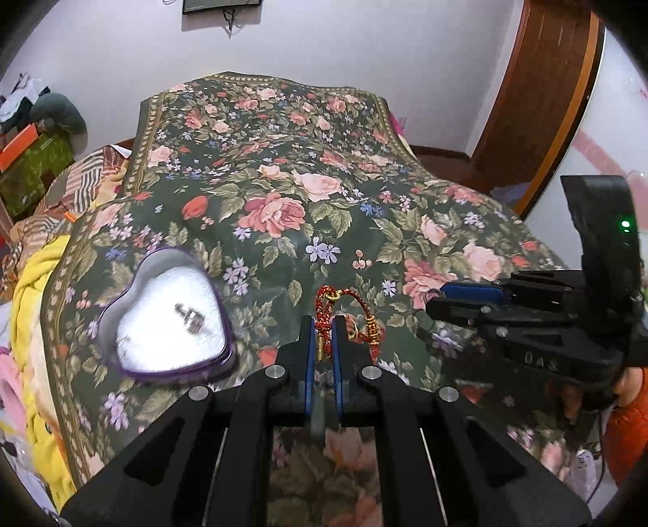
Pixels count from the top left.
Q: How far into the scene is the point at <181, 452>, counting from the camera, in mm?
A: 39 millimeters
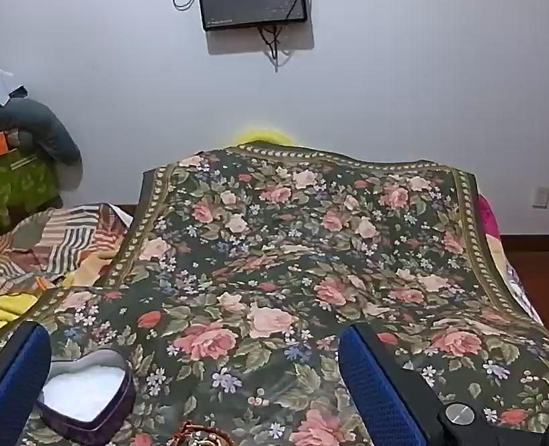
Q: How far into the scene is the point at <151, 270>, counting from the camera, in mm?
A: 673 millimeters
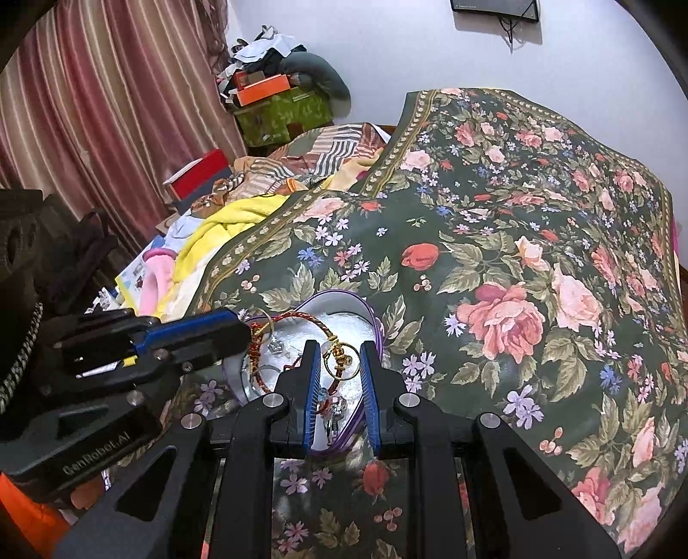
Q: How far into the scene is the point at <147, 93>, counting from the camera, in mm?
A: 953 millimeters
